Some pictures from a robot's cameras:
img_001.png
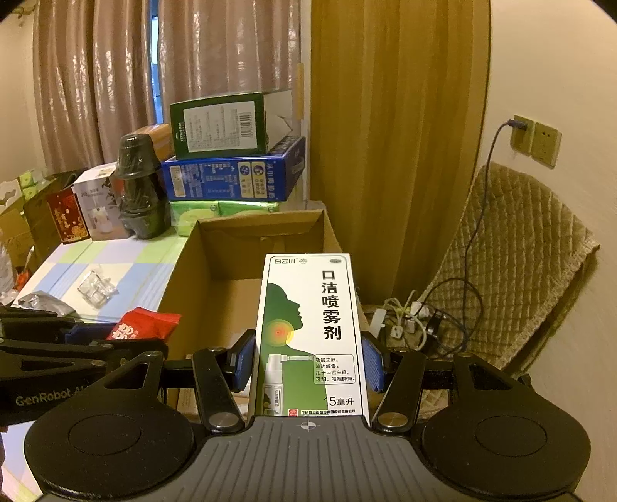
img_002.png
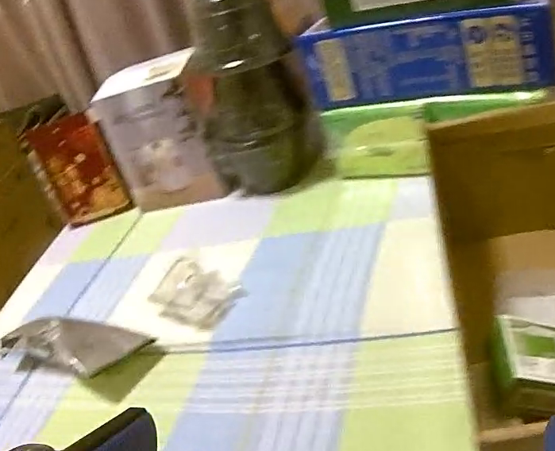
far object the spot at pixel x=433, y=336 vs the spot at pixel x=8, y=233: The spot at pixel x=8, y=233.
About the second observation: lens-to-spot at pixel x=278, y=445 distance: 42.4cm.
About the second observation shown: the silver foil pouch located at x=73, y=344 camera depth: 53.9cm.
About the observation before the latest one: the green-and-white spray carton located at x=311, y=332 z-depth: 13.6cm.
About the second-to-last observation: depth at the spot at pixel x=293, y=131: 69.3cm.
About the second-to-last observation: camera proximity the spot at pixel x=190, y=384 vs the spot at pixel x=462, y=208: The spot at pixel x=190, y=384.
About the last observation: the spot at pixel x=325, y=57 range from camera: 65.4cm.
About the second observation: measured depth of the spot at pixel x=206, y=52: 67.1cm.
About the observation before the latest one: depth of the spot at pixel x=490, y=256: 61.2cm.
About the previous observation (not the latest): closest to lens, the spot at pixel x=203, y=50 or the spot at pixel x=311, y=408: The spot at pixel x=311, y=408.
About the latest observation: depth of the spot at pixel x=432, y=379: 43.2cm.
